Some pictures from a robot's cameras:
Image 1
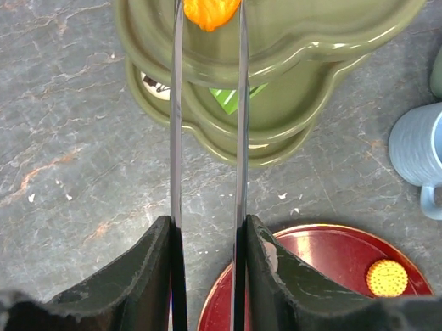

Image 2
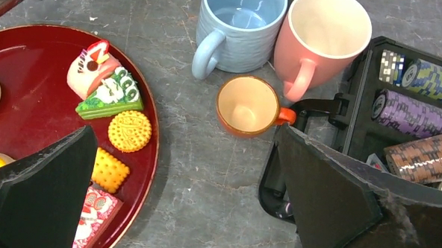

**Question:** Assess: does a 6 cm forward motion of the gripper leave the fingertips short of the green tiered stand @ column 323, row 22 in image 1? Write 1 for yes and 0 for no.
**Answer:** 1

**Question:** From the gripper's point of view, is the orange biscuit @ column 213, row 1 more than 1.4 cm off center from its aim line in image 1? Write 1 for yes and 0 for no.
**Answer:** 1

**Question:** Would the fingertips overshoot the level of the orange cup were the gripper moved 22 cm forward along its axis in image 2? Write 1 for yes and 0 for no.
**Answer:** 1

